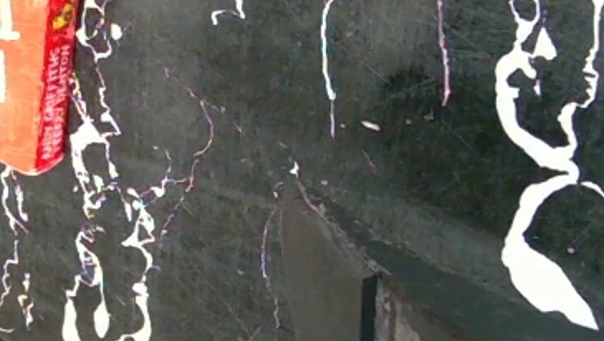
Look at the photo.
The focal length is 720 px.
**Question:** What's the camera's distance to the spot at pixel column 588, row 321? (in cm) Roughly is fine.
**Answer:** around 18 centimetres

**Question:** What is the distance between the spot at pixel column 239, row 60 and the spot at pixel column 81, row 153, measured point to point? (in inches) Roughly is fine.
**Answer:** around 3 inches

